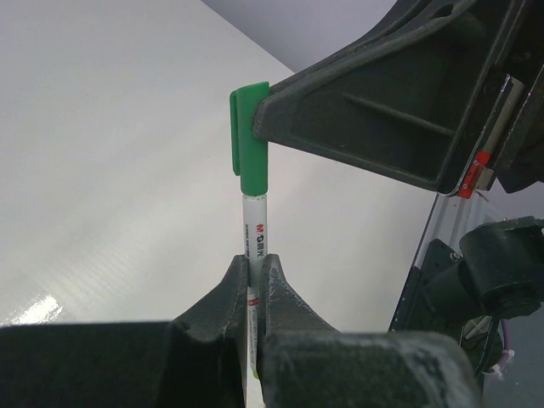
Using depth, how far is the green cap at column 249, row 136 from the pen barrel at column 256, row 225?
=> ~3.6 centimetres
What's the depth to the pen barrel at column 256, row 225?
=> It's about 13.3 centimetres away.
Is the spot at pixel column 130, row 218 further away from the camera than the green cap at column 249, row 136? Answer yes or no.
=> Yes.
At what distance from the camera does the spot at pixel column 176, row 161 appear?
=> I'd say 39.4 centimetres.
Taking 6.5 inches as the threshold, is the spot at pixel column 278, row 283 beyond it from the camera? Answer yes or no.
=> No.
